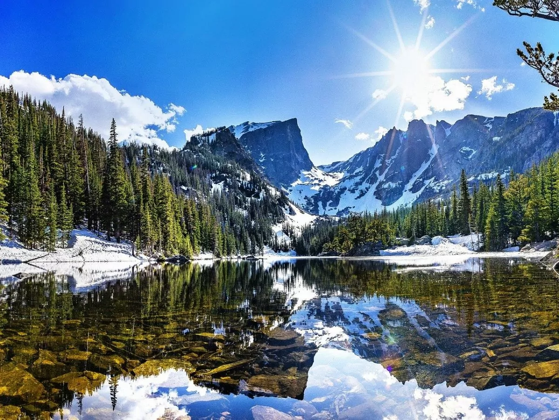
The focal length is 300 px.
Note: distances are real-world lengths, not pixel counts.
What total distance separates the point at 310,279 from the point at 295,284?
186 inches

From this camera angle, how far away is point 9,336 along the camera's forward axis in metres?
9.29

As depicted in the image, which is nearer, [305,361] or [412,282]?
[305,361]

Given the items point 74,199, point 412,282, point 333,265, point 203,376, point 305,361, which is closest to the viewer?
point 203,376

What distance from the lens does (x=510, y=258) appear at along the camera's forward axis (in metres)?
46.2

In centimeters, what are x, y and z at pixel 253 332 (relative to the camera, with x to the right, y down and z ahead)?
(-90, 426, 1055)

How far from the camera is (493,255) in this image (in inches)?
2450

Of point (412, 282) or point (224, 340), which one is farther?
point (412, 282)

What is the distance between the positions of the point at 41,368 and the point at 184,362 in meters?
3.08

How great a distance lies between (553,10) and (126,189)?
77.8 m

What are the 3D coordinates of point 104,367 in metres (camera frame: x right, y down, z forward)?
(-4.15, 3.72, 7.19)

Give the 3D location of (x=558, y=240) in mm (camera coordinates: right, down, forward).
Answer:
(38329, 4227, 41656)

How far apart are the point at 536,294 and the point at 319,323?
1099cm

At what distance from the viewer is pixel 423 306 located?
13969mm

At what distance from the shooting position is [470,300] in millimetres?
14359

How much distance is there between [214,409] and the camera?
5348 millimetres

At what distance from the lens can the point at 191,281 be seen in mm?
29391

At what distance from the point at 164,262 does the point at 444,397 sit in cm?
7539

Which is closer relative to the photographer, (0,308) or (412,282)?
(0,308)

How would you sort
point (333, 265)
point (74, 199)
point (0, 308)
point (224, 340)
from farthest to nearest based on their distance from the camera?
point (74, 199), point (333, 265), point (0, 308), point (224, 340)

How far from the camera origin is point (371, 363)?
7652mm

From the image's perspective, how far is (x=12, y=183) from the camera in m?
56.8

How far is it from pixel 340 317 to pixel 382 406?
7.53m
